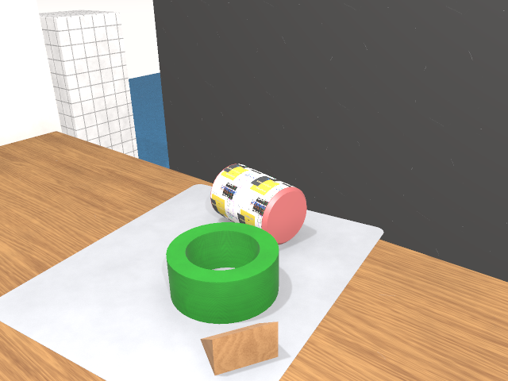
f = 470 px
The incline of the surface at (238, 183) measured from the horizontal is 36 deg.
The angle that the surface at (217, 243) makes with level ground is 90 deg.
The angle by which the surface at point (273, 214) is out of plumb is 1 deg.
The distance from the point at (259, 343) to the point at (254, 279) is 6.4 cm.
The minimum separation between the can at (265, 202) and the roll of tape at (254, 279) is 2.0 cm.
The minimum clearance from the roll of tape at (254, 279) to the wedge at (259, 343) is 0.9 cm.
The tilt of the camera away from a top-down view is 65 deg.
